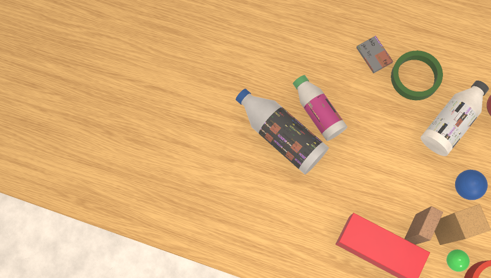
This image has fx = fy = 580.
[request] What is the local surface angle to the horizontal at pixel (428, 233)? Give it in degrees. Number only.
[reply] 0
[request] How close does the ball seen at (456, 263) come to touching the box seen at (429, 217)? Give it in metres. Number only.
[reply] 0.057
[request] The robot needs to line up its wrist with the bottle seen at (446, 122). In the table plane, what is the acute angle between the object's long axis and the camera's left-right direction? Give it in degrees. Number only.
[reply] 50
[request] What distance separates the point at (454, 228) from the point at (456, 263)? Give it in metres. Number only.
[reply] 0.104
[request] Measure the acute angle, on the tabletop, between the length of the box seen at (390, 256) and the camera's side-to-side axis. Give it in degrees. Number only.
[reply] 28
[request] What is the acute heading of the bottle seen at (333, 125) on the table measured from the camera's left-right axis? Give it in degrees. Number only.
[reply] 58
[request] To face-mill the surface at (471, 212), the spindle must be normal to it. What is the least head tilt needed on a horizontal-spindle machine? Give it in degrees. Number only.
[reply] 90
